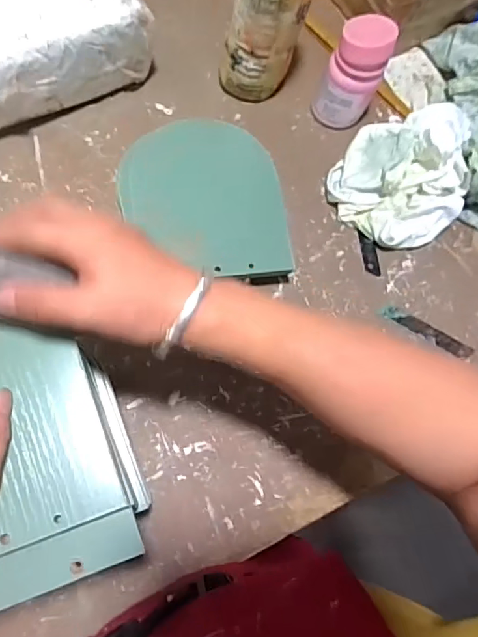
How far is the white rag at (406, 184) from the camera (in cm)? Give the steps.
Edges: (417, 110), (417, 248)
True size ≈ 14.1 cm
Apparent size = 248 - 110 = 138 px
Focal length ≈ 480 px
Depth = focal length · true size / apparent size = 480 · 14.1 / 138 = 49.0 cm
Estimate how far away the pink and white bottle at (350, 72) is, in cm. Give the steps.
Edges: (380, 14), (333, 129)
True size ≈ 12.6 cm
Apparent size = √((380 - 333)² + (129 - 14)²) = 124 px
Depth = focal length · true size / apparent size = 480 · 12.6 / 124 = 48.8 cm
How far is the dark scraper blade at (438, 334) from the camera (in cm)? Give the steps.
Edges: (397, 317), (470, 356)
True size ≈ 8.2 cm
Apparent size = √((470 - 397)² + (356 - 317)²) = 83 px
Depth = focal length · true size / apparent size = 480 · 8.2 / 83 = 47.4 cm
